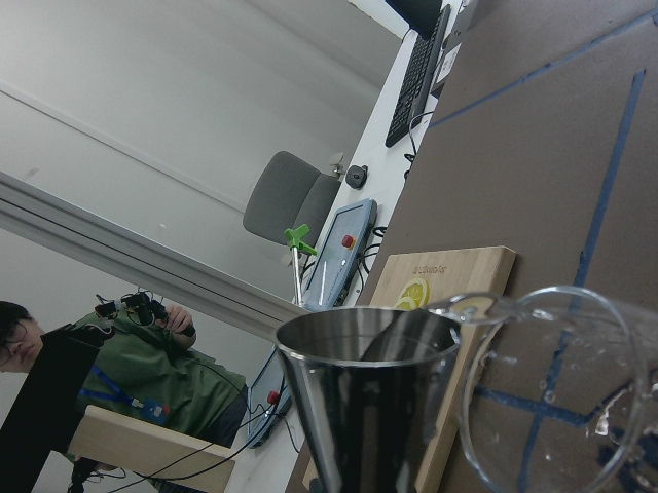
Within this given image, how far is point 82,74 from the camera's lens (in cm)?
234.8

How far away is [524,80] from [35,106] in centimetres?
237.4

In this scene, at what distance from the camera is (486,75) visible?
0.702 m

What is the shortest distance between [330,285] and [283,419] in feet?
1.046

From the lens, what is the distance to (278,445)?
40.76 inches

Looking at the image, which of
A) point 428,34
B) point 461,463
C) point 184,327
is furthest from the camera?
point 184,327

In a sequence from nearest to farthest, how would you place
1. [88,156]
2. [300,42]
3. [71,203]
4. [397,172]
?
[71,203], [397,172], [88,156], [300,42]

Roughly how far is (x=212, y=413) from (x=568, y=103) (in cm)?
136.8

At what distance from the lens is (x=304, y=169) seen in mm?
2324

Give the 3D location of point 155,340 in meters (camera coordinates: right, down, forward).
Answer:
(-0.578, 0.304, 1.593)

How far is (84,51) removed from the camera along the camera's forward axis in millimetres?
2357

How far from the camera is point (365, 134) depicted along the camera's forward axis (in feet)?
4.972

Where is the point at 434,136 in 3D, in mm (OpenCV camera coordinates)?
(170, -184, 777)

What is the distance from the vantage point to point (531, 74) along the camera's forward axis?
0.595m

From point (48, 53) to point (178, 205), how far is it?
940mm

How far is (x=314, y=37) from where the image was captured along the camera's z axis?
2.476 m

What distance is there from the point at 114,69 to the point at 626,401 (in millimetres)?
2646

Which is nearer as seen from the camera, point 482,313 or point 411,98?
point 482,313

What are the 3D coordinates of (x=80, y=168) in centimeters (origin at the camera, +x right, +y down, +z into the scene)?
(-120.3, -38.9, 231.0)

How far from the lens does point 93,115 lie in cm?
235.3

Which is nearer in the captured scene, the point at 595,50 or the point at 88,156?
the point at 595,50

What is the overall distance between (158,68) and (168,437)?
6.430 ft
